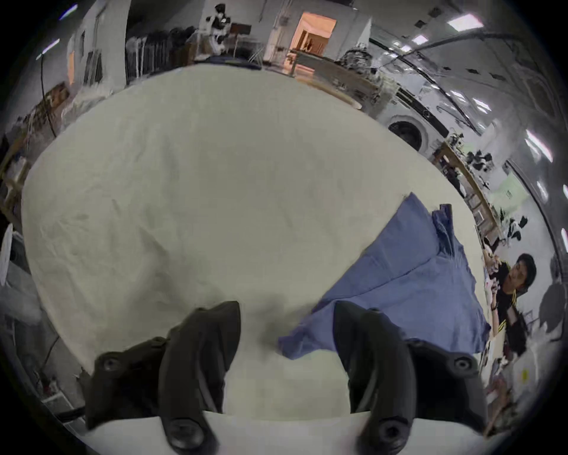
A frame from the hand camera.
- farthest of pixel (372, 102) and pixel (321, 141): pixel (372, 102)
- depth reading for pixel (245, 140): 0.251 m
- pixel (276, 165) camera depth: 0.242 m
- pixel (348, 159) z-depth: 0.322 m
- pixel (276, 165) / pixel (410, 256) distance: 0.282 m
